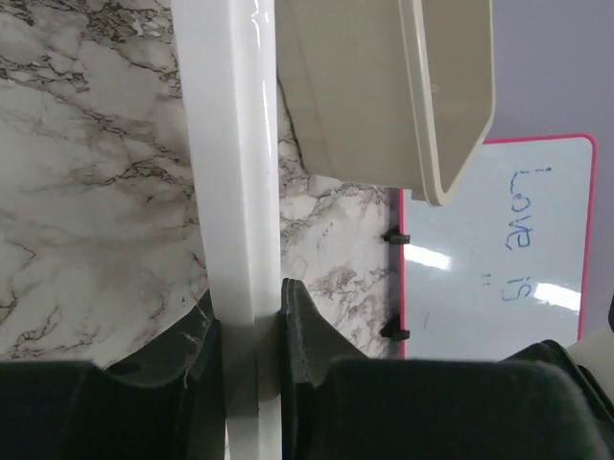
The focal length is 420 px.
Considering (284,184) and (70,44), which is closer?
(70,44)

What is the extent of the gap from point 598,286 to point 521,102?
1.107ft

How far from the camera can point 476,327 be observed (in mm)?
665

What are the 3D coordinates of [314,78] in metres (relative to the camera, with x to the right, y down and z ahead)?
(0.006, -0.129, 0.354)

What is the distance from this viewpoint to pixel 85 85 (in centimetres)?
24.1

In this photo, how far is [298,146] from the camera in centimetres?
41.9

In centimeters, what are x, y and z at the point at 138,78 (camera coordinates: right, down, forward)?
(-11.2, -10.1, 26.9)

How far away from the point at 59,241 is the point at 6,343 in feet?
0.20

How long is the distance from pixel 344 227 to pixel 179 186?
263 mm

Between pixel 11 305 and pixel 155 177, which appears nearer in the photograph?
pixel 11 305

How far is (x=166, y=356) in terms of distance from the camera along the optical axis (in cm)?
7.7

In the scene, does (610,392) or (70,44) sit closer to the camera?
(610,392)

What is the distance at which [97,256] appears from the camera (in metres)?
0.26

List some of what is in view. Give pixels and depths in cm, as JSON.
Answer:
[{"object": "lid", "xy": [228, 144], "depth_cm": 8.5}]

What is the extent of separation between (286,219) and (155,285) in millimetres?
160

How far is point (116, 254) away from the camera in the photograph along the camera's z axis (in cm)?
26.9

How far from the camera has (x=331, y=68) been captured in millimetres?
337

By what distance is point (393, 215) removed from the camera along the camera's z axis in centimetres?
65.1
